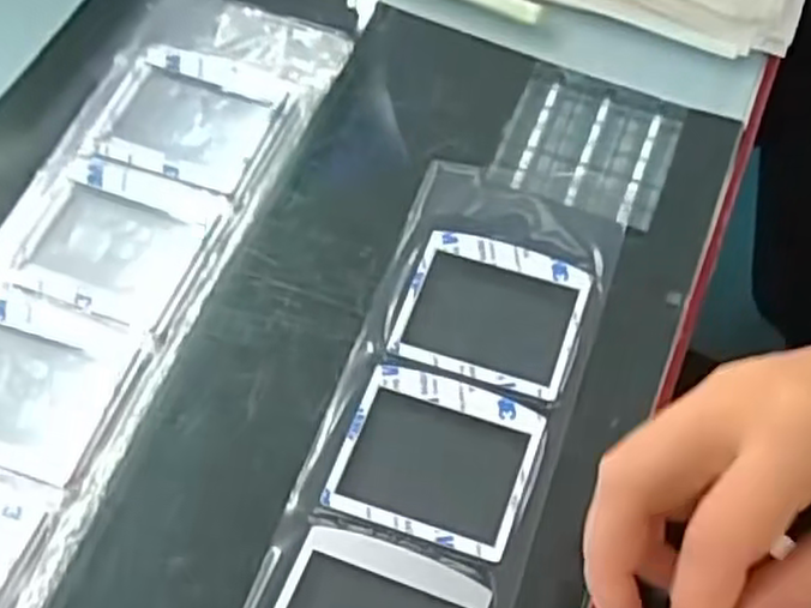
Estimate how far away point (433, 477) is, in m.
0.32
